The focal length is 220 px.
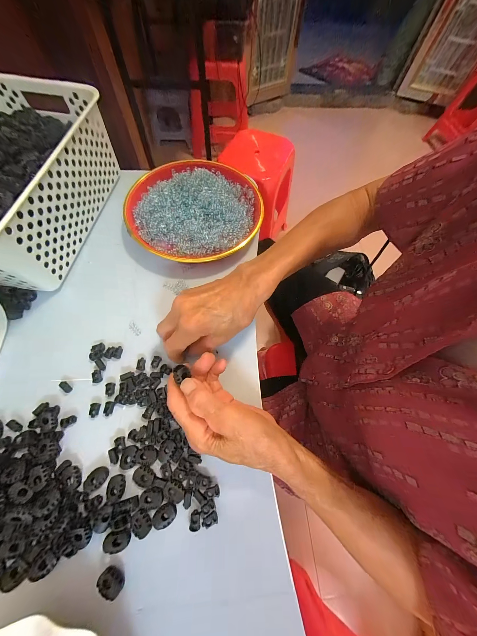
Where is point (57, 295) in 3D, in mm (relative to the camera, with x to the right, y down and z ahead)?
(-264, -33, 317)

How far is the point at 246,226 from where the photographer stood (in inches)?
14.24

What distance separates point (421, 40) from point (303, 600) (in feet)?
10.431

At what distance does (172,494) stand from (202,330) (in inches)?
6.53

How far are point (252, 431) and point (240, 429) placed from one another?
0.036 feet

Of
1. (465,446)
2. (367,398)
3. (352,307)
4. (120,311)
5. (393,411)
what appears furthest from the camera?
(352,307)

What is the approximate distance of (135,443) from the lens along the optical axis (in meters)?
0.239

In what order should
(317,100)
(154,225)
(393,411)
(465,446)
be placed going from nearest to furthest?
(465,446) < (393,411) < (154,225) < (317,100)

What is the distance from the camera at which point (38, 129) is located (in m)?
0.327

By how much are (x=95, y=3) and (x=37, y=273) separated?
1.439 meters

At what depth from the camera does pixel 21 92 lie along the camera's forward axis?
0.344 metres

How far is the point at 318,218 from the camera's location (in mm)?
272

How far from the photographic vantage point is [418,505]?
7.35 inches

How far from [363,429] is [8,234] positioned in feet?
1.425

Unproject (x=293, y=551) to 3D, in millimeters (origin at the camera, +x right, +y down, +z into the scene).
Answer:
(188, 797, 746)

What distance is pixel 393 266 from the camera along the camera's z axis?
0.255m

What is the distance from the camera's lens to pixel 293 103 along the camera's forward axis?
2034 mm

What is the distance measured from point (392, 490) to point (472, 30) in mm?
2743

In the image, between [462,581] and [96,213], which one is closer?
[462,581]

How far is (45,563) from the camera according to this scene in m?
0.192

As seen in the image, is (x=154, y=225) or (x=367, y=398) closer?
(x=367, y=398)

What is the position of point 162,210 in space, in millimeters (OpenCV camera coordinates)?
(-121, -171, 348)

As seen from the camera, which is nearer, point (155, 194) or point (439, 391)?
point (439, 391)
